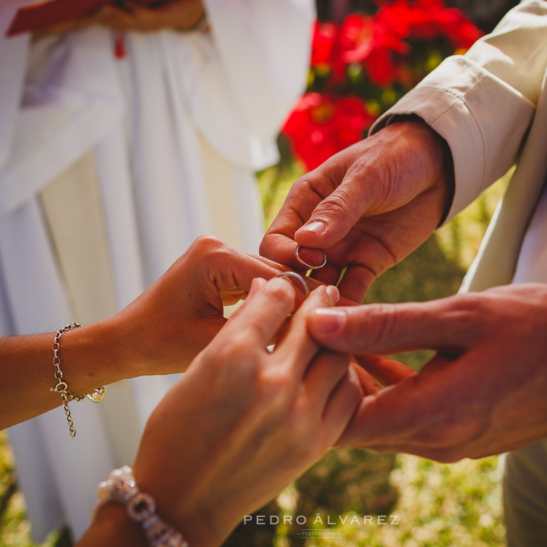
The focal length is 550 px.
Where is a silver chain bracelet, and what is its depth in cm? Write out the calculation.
Location: (63, 385)
Endpoints: (59, 329), (75, 435)
Apparent size = √((75 − 59)² + (435 − 329)²) = 107 px
Physical size ≈ 7.5 cm
Depth = focal length × physical size ÷ apparent size = 550 × 7.5 ÷ 107 = 38.6 cm
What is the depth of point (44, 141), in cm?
53.5
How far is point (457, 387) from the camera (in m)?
0.270
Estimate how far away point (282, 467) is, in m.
0.266
